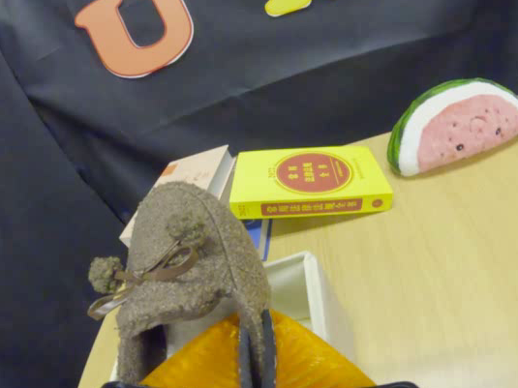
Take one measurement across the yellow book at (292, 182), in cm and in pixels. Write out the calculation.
True size ≈ 26.1 cm
Opposite edges: (231, 186), (385, 177)
Size in pixels = √((385 - 231)² + (186 - 177)²) = 154 px
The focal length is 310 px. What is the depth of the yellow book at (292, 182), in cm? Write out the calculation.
Depth = focal length · true size / size in pixels = 310 · 26.1 / 154 = 52.5 cm
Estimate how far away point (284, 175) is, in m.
0.53
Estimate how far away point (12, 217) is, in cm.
66.4
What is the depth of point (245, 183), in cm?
51.9
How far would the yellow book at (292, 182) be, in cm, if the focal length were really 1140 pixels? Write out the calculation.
Depth = focal length · true size / size in pixels = 1140 · 26.1 / 154 = 193.2 cm
